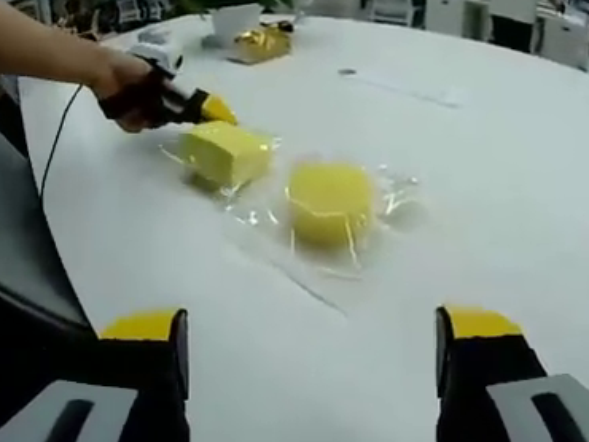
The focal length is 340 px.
is point (x=314, y=364) behind the round yellow block @ (x=330, y=202) depth-wise
A. No B. Yes
Answer: A.
If I'm looking through this camera, how far away is the counter @ (x=562, y=202)?
A. 289 mm B. 164 mm
Answer: A.
Estimate the true distance between the round yellow block @ (x=330, y=202) and the counter @ (x=562, y=202).
A. 63 mm B. 166 mm C. 102 mm D. 268 mm
Answer: D.
If you measured straight from point (x=457, y=388) to point (x=196, y=199) with a ruler, what would you get?
A. 327 mm B. 677 mm
Answer: A.
